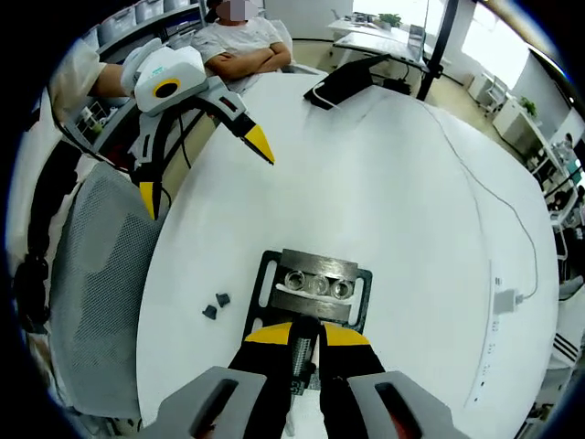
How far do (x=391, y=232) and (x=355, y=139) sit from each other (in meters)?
0.180

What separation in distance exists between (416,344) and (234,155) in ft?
1.318

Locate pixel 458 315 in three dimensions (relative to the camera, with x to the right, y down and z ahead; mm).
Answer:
(233, 123, 201)

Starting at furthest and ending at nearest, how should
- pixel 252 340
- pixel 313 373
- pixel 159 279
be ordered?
1. pixel 159 279
2. pixel 313 373
3. pixel 252 340

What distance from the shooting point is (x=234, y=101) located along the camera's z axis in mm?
168

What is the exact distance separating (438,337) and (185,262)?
37.1 cm

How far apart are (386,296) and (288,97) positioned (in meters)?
0.437

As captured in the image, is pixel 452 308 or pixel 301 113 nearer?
pixel 452 308

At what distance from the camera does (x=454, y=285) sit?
217mm

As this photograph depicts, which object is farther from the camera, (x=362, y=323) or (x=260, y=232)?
(x=260, y=232)

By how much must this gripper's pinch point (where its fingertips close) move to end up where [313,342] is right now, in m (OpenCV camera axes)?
(0.007, 0.049, 0.048)

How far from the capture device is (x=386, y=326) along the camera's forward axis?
0.672 ft

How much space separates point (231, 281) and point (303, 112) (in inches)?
13.21

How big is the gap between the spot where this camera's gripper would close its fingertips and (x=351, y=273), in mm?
78

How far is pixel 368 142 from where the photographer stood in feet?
1.010

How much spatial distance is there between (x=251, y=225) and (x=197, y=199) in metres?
0.106

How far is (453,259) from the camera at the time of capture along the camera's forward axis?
0.231 m

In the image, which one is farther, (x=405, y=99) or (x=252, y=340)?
(x=405, y=99)

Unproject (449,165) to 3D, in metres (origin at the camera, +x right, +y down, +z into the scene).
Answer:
(0.301, -0.139, 0.297)

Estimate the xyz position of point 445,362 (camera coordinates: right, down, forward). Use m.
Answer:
(0.209, 0.191, 0.176)

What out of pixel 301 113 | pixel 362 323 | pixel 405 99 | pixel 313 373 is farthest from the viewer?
pixel 405 99

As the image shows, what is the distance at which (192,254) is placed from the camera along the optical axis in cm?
23.8

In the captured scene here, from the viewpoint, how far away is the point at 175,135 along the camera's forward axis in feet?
3.933

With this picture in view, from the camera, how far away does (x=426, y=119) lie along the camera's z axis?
13.82 inches

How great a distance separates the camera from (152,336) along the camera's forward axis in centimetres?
19.3

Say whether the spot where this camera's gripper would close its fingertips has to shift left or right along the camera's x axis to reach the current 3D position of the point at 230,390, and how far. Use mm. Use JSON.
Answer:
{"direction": "left", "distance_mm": 29}

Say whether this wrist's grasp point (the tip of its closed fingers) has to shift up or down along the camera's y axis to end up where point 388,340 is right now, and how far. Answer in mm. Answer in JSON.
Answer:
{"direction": "down", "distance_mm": 73}
